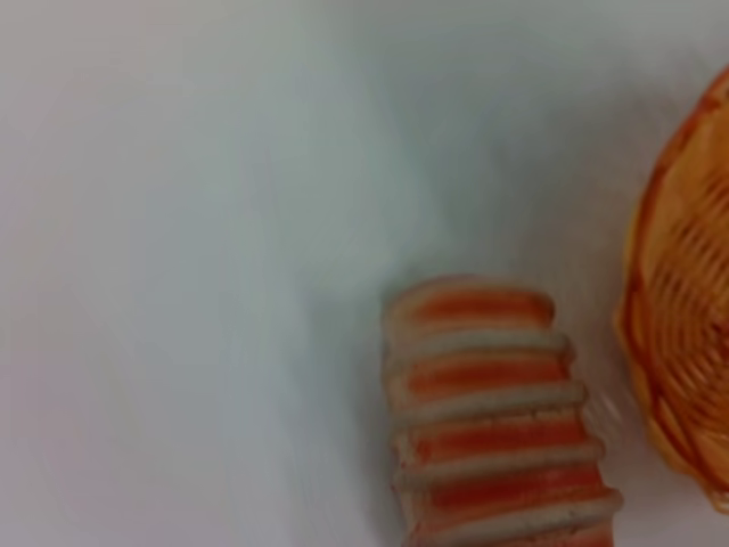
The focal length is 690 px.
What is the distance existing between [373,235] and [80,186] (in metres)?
0.10

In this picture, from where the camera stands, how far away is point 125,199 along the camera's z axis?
9.35 inches

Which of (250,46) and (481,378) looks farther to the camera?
(250,46)

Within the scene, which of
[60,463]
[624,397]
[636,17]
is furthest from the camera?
[636,17]

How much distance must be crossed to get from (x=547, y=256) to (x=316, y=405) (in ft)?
0.35

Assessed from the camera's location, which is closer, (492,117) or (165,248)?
(165,248)

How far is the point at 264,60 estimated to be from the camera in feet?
0.87

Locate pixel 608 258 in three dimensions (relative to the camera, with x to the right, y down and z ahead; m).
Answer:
(0.099, -0.007, 0.275)

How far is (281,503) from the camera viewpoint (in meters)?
0.22

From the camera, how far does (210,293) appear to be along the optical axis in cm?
23.5

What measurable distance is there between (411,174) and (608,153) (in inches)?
3.43

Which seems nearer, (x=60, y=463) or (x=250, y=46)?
(x=60, y=463)

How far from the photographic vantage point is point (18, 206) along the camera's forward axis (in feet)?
0.75

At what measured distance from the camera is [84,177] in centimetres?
23.6

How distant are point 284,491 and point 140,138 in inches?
5.14

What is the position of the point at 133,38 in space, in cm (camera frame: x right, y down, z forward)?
(-8.1, -8.7, 25.4)

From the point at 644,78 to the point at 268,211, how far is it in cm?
17.7

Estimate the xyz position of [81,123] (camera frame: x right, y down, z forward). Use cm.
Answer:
(-9.5, -5.3, 24.1)

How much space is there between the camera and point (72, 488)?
0.686 feet

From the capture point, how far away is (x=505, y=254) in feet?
0.87

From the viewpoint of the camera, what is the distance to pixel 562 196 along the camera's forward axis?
0.912 ft

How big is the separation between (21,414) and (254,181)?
10.7cm

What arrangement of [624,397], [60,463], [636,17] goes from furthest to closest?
[636,17] → [624,397] → [60,463]
